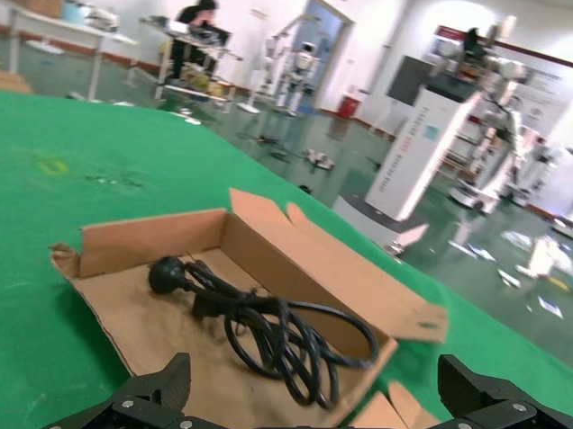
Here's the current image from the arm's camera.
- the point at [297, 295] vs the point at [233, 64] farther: the point at [233, 64]
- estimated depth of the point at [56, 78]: 3.33 m
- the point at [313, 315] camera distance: 0.38 m
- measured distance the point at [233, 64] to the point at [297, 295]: 4.96 m
